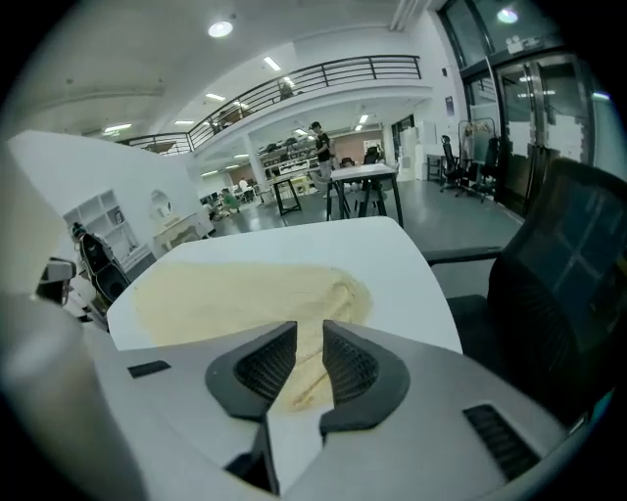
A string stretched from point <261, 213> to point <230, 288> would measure 13 feet.
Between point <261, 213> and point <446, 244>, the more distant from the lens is point <261, 213>.
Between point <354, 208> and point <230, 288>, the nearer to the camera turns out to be point <230, 288>.
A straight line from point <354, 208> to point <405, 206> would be 3 feet long.
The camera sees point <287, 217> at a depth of 10 feet.
